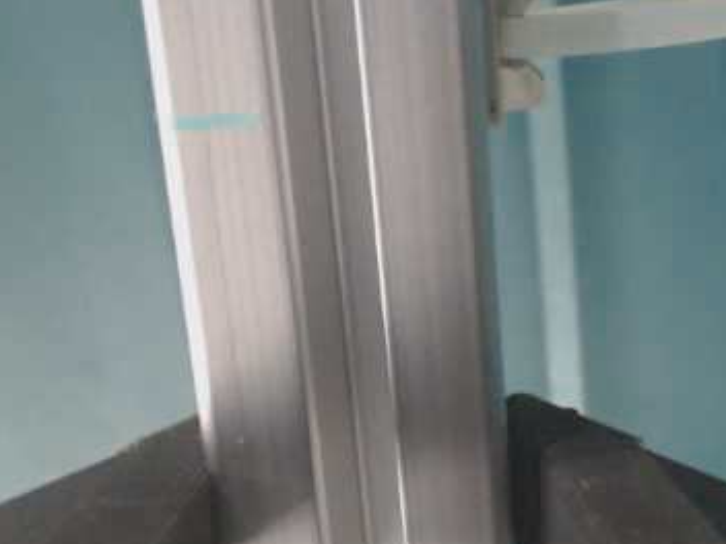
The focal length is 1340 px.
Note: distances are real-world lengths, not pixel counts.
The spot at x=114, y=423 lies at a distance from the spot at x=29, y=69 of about 14.2 cm.
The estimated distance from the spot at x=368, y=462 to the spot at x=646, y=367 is 37.7 cm.
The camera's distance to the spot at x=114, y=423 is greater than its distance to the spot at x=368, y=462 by 40.1 cm.
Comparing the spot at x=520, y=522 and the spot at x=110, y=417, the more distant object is the spot at x=110, y=417.
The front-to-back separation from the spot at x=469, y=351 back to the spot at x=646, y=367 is 36.8 cm.
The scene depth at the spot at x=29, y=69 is 49.8 cm.
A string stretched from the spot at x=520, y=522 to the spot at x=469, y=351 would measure 2.3 cm.
